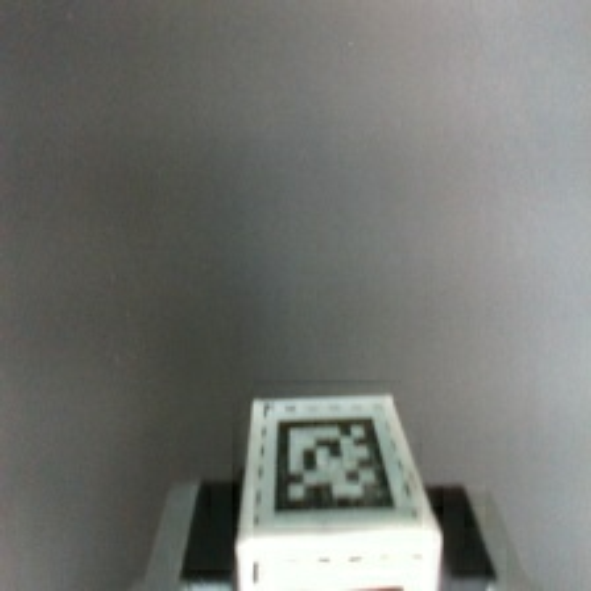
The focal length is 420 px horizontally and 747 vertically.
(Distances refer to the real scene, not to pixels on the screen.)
Operator: how far is it the spot at pixel <346, 304> to the spot at pixel <320, 378>
Robot: 0.7 inches
Operator: Give the depth of the spot at pixel <88, 109> relative to the camera.
Robot: 5.4 inches
Operator: the depth at the spot at pixel <573, 46>?
Robot: 5.6 inches
Operator: At what distance from the camera does the spot at pixel <526, 399> appear?
Robot: 6.3 inches
Operator: Distance from camera to the spot at pixel <346, 304>: does it exceed 3 inches?
Robot: yes
Operator: How far from the camera would you say the spot at pixel <122, 346> is?
Robot: 5.8 inches
Operator: Could you work out the distance between the spot at pixel <325, 88> and the spot at pixel <88, 109>?
Robot: 3.1 inches
Operator: the depth at the spot at pixel <320, 378>?
Robot: 6.0 inches
